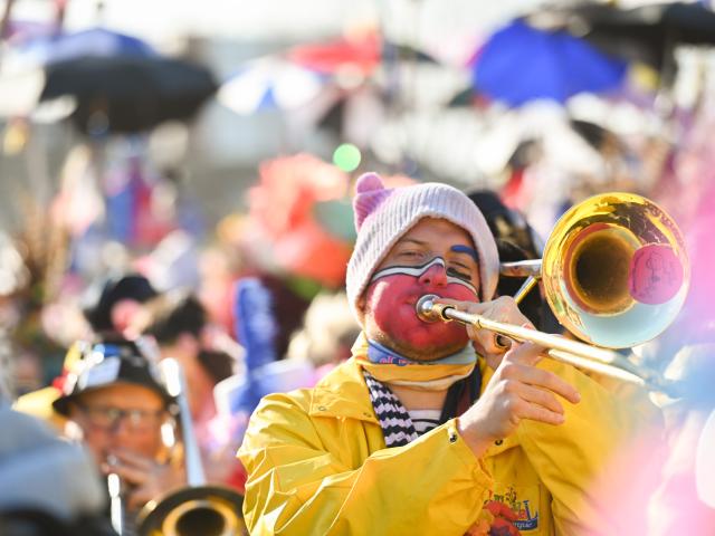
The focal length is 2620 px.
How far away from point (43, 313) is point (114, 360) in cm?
660

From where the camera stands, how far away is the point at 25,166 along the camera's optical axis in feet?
166

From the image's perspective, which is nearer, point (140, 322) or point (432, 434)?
point (432, 434)

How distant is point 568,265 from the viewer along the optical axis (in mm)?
6777

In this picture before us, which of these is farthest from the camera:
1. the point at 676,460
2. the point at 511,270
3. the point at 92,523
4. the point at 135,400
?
the point at 135,400

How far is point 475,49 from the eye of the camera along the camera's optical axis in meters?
24.0

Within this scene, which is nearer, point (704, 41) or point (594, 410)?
point (594, 410)

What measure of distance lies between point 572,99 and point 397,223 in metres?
17.3

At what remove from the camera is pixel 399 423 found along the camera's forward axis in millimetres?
6727

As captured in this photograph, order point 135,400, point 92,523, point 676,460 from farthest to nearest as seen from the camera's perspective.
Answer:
point 135,400, point 676,460, point 92,523

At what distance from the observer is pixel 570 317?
670 cm

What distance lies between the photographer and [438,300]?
6758 millimetres

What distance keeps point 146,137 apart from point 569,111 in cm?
636

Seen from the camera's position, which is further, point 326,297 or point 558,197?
point 558,197

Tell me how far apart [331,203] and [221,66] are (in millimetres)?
38468

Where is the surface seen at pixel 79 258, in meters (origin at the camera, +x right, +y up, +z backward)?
(-2.83, 0.10, -26.69)

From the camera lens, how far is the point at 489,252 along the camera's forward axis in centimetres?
727

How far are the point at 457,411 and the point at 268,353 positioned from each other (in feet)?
15.5

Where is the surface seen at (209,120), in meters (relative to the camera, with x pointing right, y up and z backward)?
(-3.31, 3.31, -58.53)

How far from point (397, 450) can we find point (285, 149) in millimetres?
32144

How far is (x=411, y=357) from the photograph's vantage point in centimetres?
689

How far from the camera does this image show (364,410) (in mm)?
6727

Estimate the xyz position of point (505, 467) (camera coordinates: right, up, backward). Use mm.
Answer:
(374, -504, -6625)
